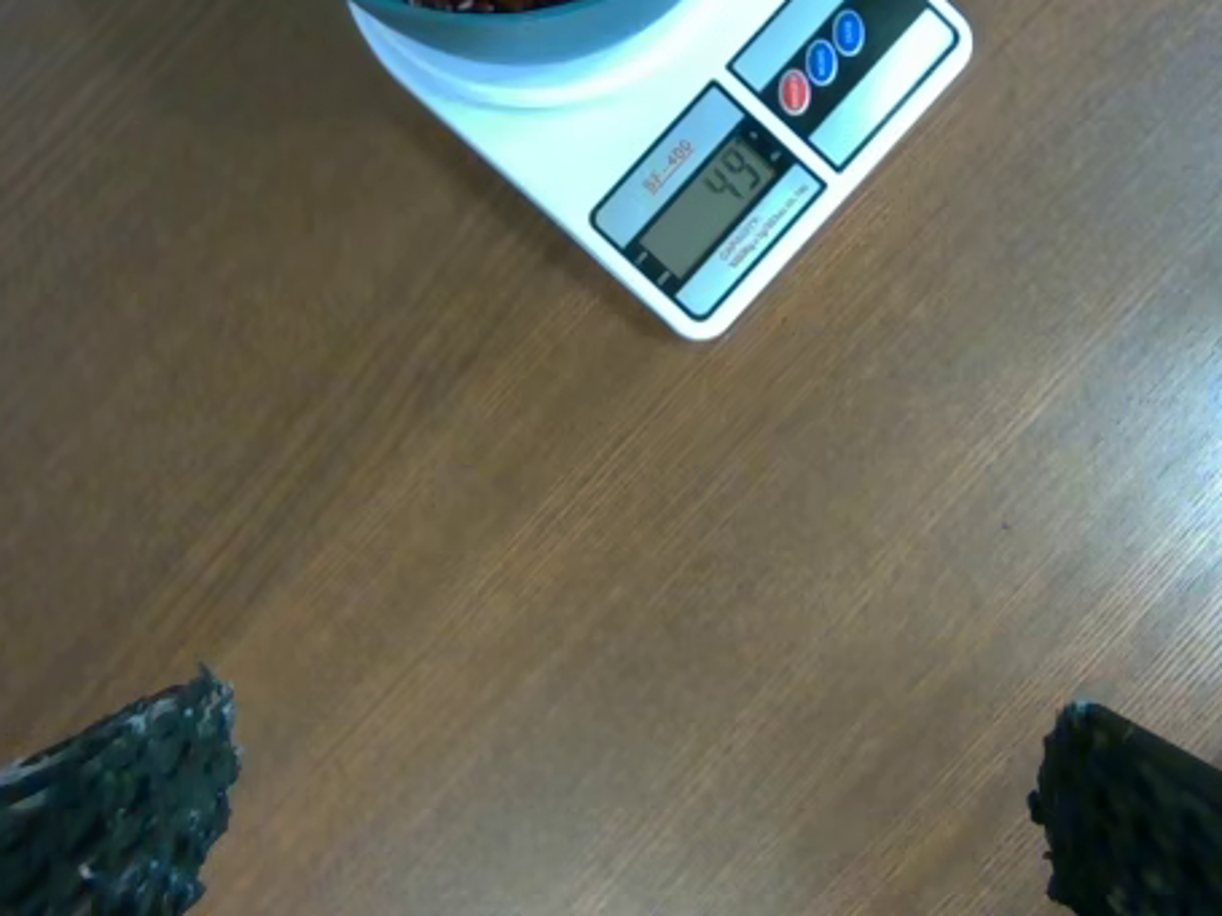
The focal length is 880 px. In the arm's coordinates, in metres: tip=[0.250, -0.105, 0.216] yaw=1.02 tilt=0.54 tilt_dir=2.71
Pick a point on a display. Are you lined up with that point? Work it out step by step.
Display: pixel (731, 186)
Going straight down, the gripper lands at: (691, 575)
Offset right in the image ≈ 0.014 m
Offset up in the image ≈ 0.139 m
Image right, in the arm's axes = (cos(yaw), sin(yaw)) = (cos(1.02), sin(1.02)) = (0.523, 0.852)
Image up, in the arm's axes = (-sin(yaw), cos(yaw)) = (-0.852, 0.523)
Move = offset right × image right + offset up × image up = 0.014 × (0.523, 0.852) + 0.139 × (-0.852, 0.523) = (-0.111, 0.085) m
Goal = tip + move = (0.250, -0.105) + (-0.111, 0.085) = (0.139, -0.020) m
Length of the move = √((-0.111)² + 0.085²) = 0.140 m
Lined up (within 0.02 m)? 0.140 ≥ 0.02, so no
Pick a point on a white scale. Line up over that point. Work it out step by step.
White scale: pixel (688, 141)
Going straight down, the gripper lands at: (691, 575)
Offset right in the image ≈ -0.001 m
Offset up in the image ≈ 0.154 m
Image right, in the arm's axes = (cos(yaw), sin(yaw)) = (cos(1.02), sin(1.02)) = (0.523, 0.852)
Image up, in the arm's axes = (-sin(yaw), cos(yaw)) = (-0.852, 0.523)
Move = offset right × image right + offset up × image up = -0.001 × (0.523, 0.852) + 0.154 × (-0.852, 0.523) = (-0.132, 0.080) m
Goal = tip + move = (0.250, -0.105) + (-0.132, 0.080) = (0.118, -0.025) m
Length of the move = √((-0.132)² + 0.080²) = 0.154 m
Lined up before the move (within 0.02 m)? 0.154 ≥ 0.02, so no
